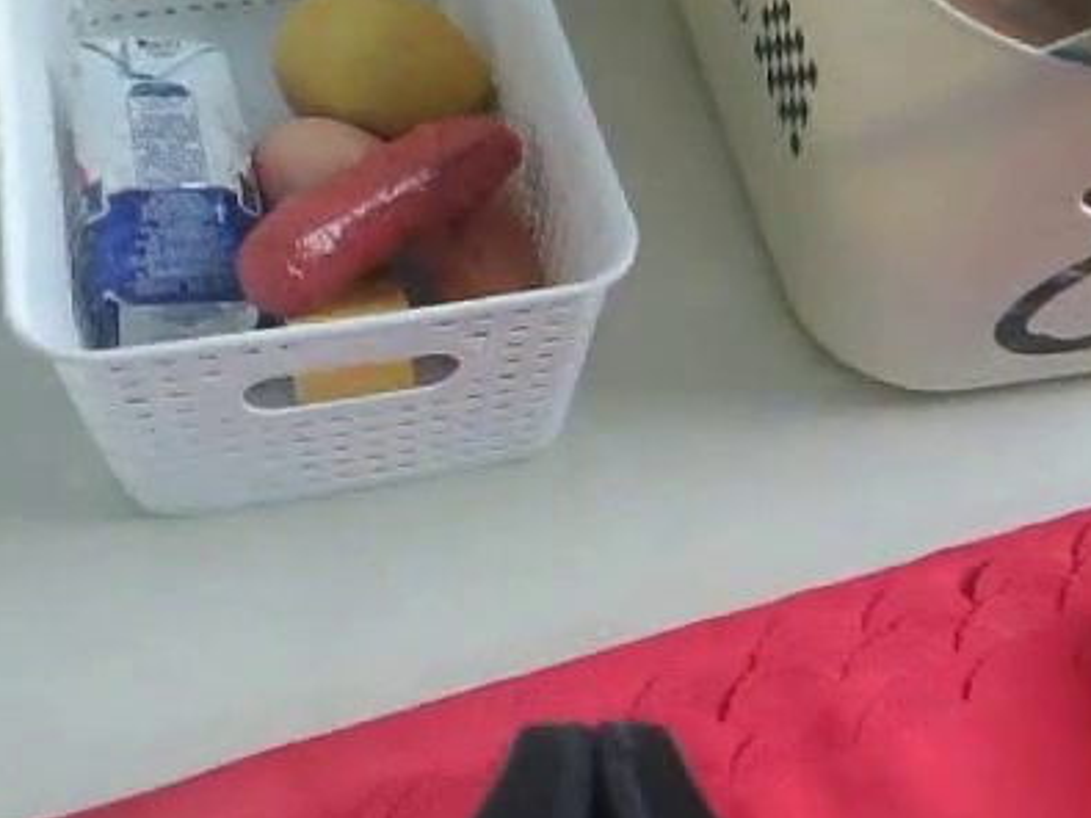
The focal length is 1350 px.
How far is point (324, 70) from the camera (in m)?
0.408
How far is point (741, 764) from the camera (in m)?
0.353
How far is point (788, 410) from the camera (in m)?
0.423
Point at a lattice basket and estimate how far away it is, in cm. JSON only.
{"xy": [269, 426], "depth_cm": 34.5}
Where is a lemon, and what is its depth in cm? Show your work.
Pixel: (379, 48)
Endpoints: (274, 59), (487, 59)
Span in the image = 487 - 274 = 213 px
True span: about 6.5 cm
Depth = focal length * true span / span in the image = 1350 * 6.5 / 213 = 41.2 cm
